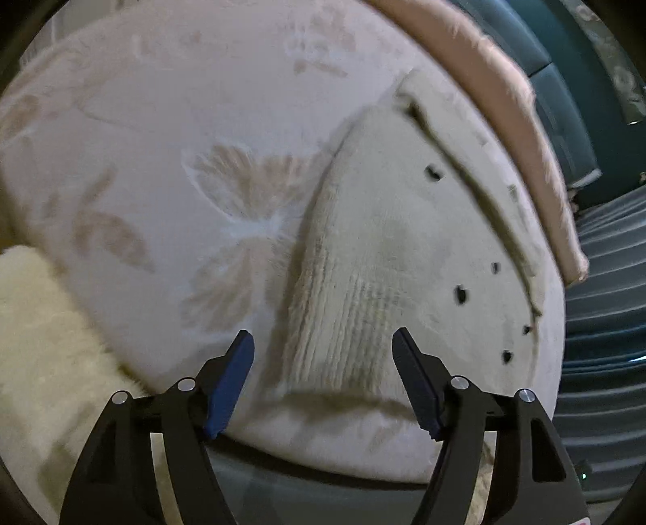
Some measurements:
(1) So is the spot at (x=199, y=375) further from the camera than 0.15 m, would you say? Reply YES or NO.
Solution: NO
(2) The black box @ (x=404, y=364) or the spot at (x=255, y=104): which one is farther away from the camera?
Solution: no black box in view
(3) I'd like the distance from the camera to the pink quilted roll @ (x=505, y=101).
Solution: 0.507 m
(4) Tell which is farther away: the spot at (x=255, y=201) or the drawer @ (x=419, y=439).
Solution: no drawer visible
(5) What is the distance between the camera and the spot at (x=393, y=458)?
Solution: 0.131 m
